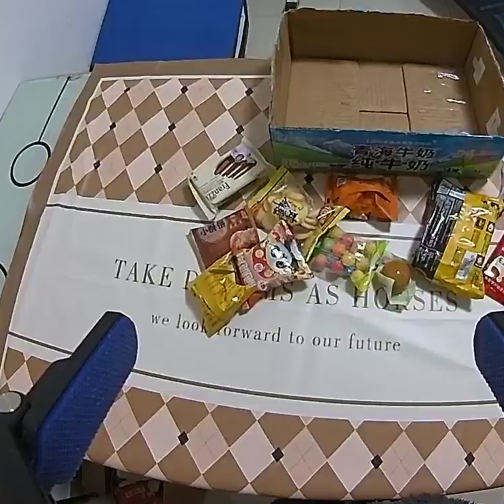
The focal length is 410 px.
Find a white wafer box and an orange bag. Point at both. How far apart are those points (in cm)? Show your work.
White wafer box: at (229, 176), depth ≈ 58.1 cm
Orange bag: at (363, 197), depth ≈ 56.3 cm
Gap across the image ≈ 19.1 cm
Depth gap = 58.1 − 56.3 = 1.8 cm
Straight-line distance = √(gap across the image² + depth gap²) = √(19.1² + 1.8²) = 19.2 cm
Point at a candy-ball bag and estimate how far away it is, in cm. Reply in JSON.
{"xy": [346, 256], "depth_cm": 52.6}
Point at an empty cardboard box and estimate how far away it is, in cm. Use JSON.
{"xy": [387, 87], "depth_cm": 68.5}
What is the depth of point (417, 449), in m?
0.42
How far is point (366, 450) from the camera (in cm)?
42.2
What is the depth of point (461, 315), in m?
0.50
